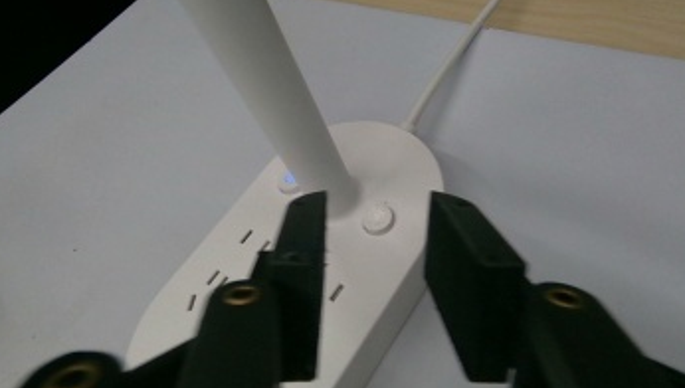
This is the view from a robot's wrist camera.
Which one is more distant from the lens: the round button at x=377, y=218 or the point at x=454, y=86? point at x=454, y=86
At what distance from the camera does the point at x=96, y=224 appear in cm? 28.9
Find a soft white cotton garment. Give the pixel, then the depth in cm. not in view
